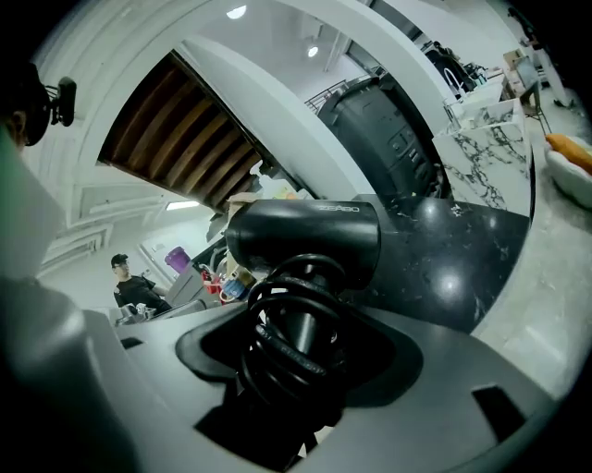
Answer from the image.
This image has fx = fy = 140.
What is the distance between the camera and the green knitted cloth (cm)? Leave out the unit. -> no green knitted cloth in this image
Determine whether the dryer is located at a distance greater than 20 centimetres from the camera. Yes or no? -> no
